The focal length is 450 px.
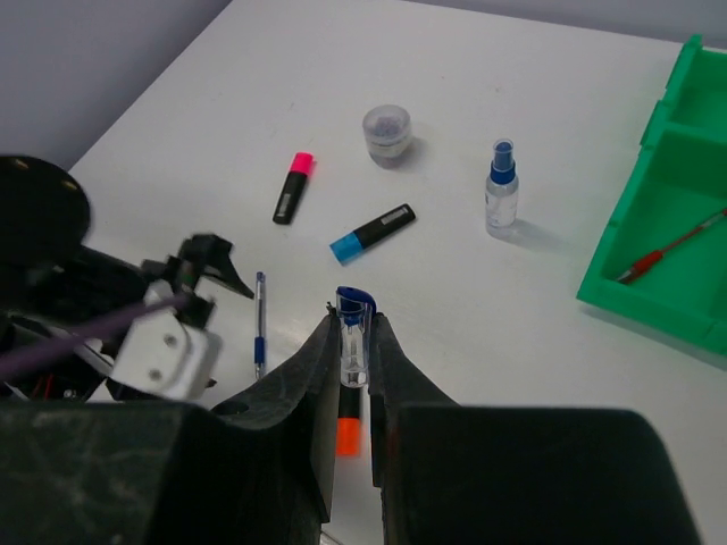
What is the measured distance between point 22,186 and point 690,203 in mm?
552

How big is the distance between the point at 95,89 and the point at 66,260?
0.687 meters

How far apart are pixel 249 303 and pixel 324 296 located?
9.2 cm

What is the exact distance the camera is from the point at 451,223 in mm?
514

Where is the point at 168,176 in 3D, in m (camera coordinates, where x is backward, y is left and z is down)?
(-0.656, 0.303, -0.137)

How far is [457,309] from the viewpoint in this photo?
465 mm

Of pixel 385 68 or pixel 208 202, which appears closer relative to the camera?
pixel 208 202

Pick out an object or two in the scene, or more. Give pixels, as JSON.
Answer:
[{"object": "small clear cap", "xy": [354, 312]}]

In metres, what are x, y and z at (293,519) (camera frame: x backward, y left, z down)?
(-0.064, 0.012, 0.036)

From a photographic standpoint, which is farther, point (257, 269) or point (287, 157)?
point (287, 157)

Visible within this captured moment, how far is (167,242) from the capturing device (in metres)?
0.596

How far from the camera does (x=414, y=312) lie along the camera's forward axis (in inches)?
18.63

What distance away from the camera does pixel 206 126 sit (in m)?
0.689

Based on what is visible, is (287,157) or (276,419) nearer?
(276,419)

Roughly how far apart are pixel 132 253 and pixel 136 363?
42.0 cm

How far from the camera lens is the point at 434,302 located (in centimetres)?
47.4

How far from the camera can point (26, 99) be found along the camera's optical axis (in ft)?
2.216

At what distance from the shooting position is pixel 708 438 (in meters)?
0.365
